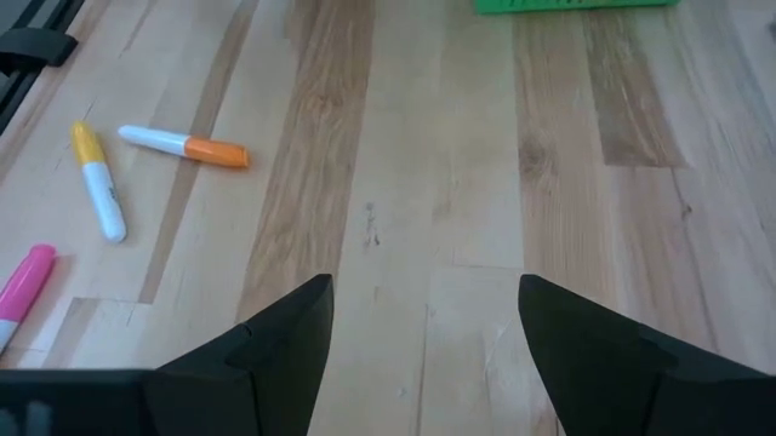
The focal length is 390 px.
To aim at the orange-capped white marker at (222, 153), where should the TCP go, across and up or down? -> Left: 0.101 metres and up: 0.014 metres
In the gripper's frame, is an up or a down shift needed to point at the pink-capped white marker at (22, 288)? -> Down
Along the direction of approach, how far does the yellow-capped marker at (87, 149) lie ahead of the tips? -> Roughly 0.125 metres
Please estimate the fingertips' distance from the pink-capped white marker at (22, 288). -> Roughly 0.205 metres
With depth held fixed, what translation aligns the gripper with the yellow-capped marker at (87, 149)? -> Left: 0.181 metres and up: 0.015 metres
